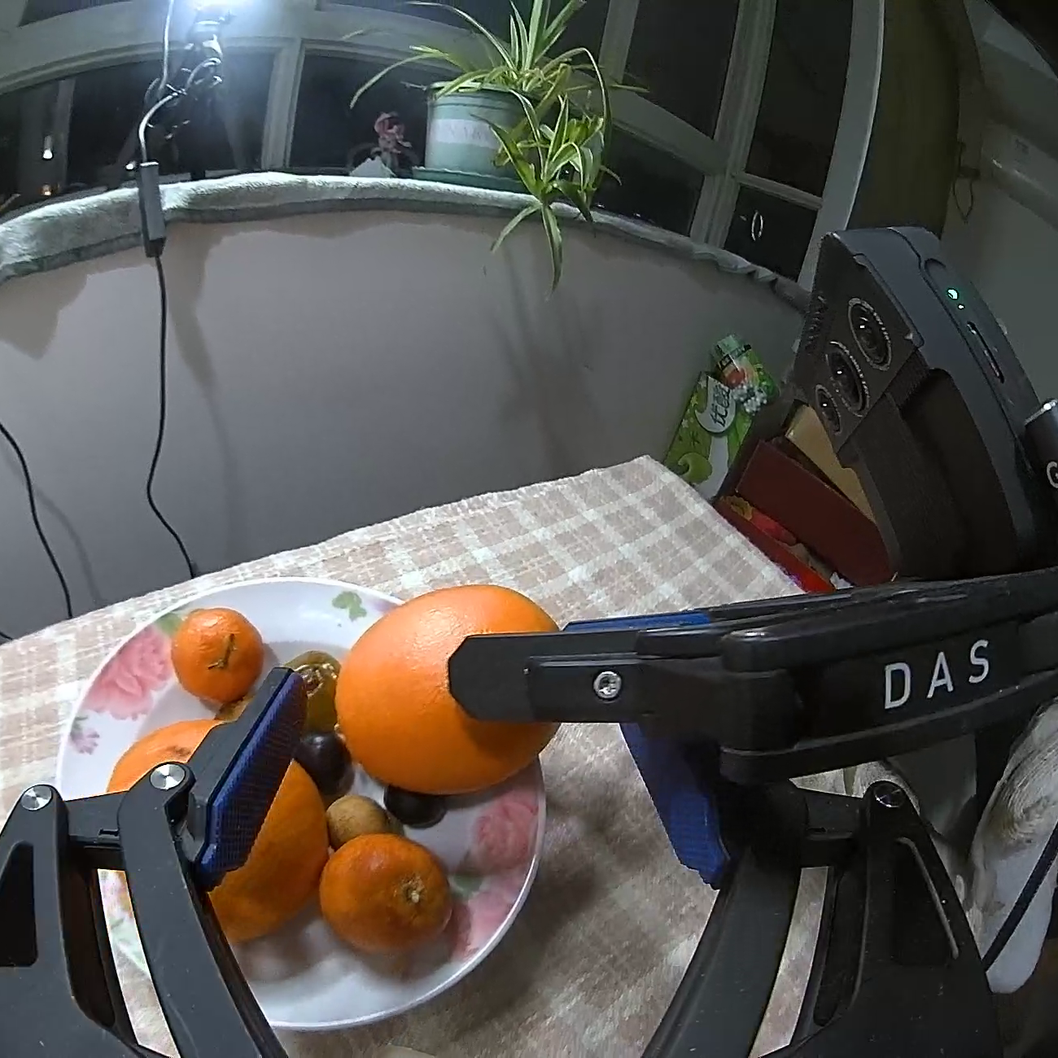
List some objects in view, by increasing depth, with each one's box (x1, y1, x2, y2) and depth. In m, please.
- floral white plate: [56, 579, 545, 1030], 0.149 m
- dark purple grape: [384, 786, 447, 829], 0.155 m
- dark purple grape: [295, 732, 352, 795], 0.164 m
- green fruit: [286, 650, 340, 732], 0.181 m
- green carton: [665, 335, 778, 499], 0.690 m

